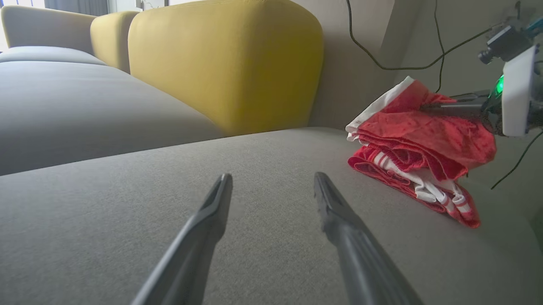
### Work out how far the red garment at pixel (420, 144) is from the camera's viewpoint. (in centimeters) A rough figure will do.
About 24 cm from the camera.

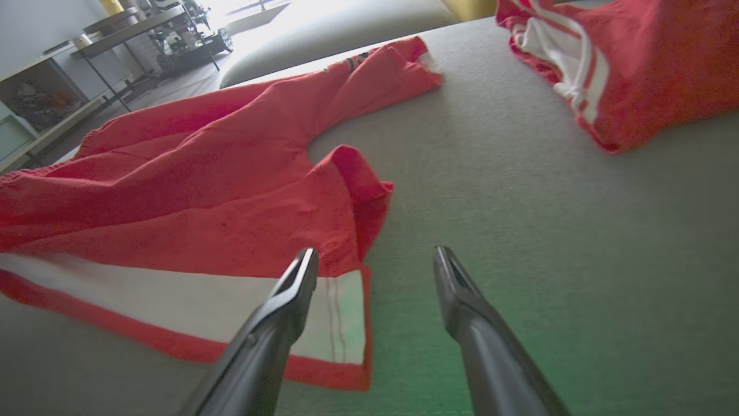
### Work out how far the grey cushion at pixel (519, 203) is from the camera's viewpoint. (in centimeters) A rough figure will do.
About 14 cm from the camera.

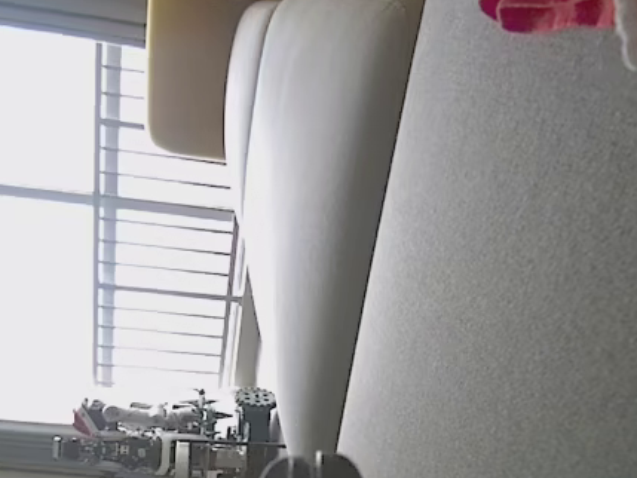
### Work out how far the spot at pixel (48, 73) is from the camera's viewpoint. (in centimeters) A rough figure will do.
About 308 cm from the camera.

